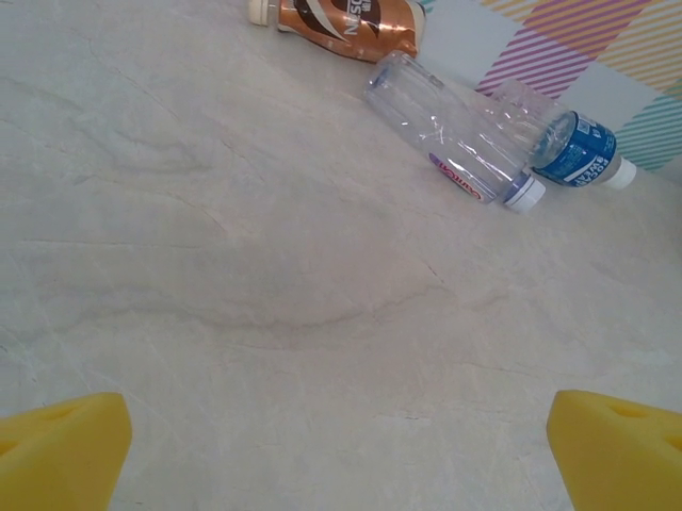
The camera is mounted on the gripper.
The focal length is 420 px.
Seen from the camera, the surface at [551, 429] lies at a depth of 9.3cm.
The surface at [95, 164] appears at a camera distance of 28.3cm.
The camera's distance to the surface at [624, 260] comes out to 41.4cm.
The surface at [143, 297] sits 25.2cm from the camera.
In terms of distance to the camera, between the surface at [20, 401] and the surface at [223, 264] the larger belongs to the surface at [223, 264].
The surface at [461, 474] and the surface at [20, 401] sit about 25.3cm from each other.
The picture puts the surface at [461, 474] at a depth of 26.2cm.
